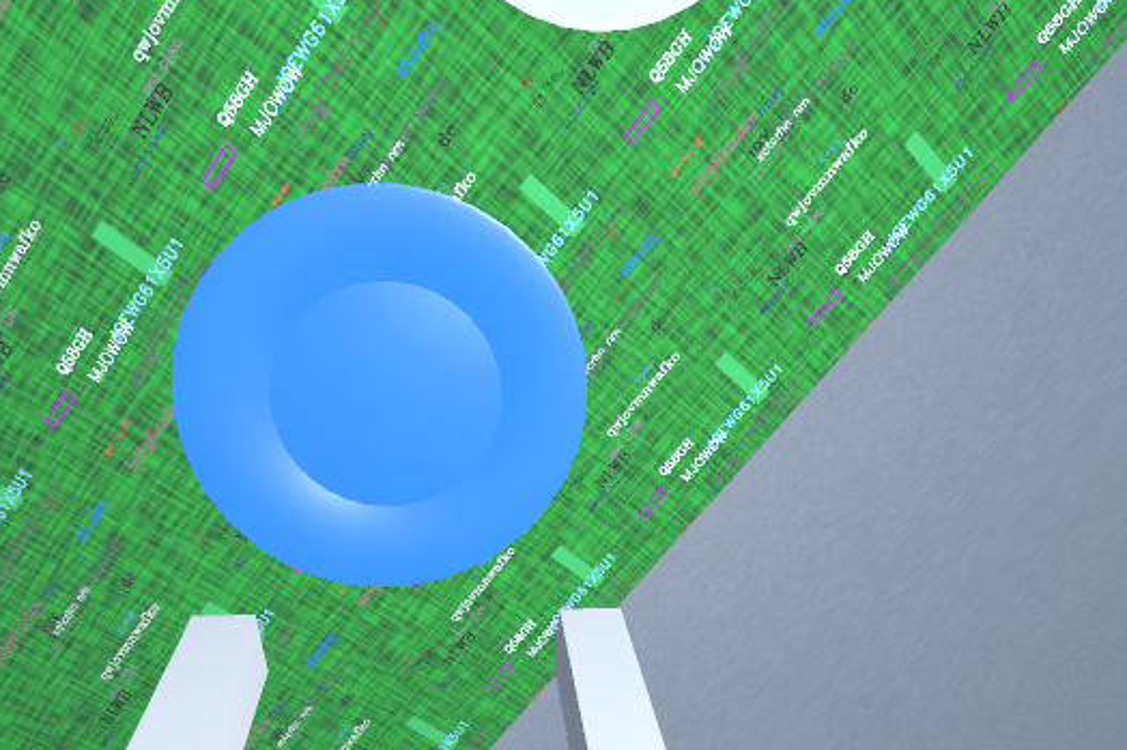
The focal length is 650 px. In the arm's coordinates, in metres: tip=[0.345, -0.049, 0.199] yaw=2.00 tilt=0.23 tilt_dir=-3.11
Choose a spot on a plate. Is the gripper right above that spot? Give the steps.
Plate: at (379, 385)
Where the gripper would land: (400, 374)
Offset right in the picture ~ -0.013 m
Offset up in the picture ~ -0.006 m
Picture right, in the arm's axes = (cos(yaw), sin(yaw)) = (cos(2.00), sin(2.00)) = (-0.416, 0.909)
Picture up, in the arm's axes = (-sin(yaw), cos(yaw)) = (-0.909, -0.416)
Move = offset right * picture right + offset up * picture up = -0.013 * (-0.416, 0.909) + (-0.006) * (-0.909, -0.416) = (0.011, -0.009) m
New position = tip + move = (0.345, -0.049) + (0.011, -0.009) = (0.356, -0.058) m
Distance to move = sqrt(0.011**2 + (-0.009)**2) = 0.014 m
Lined up (within 0.02 m)? 0.014 < 0.02, so yes
